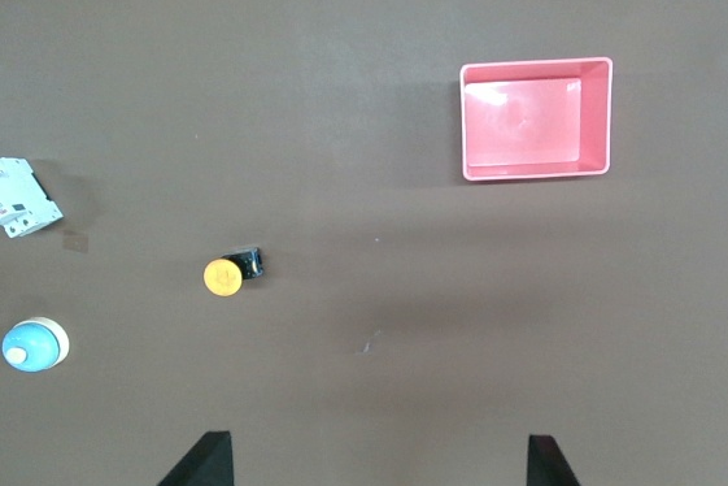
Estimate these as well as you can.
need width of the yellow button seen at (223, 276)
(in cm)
4cm
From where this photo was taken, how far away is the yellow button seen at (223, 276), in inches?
20in
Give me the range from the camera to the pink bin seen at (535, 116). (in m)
0.55m
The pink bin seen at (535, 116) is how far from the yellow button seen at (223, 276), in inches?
15in
